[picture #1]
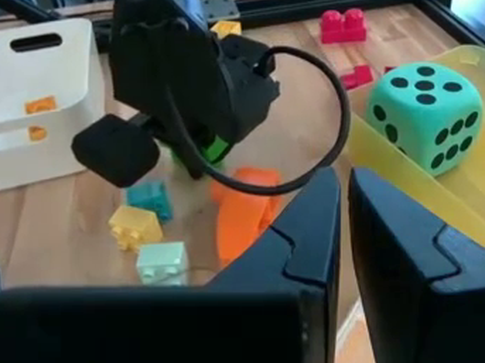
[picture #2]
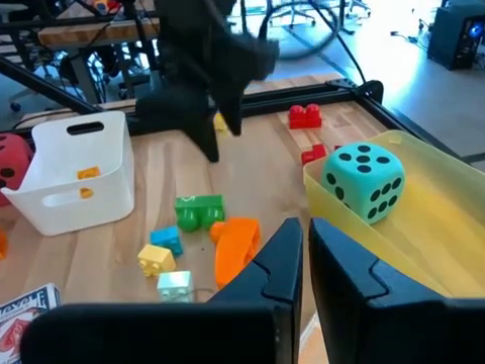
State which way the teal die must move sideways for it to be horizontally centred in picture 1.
Left
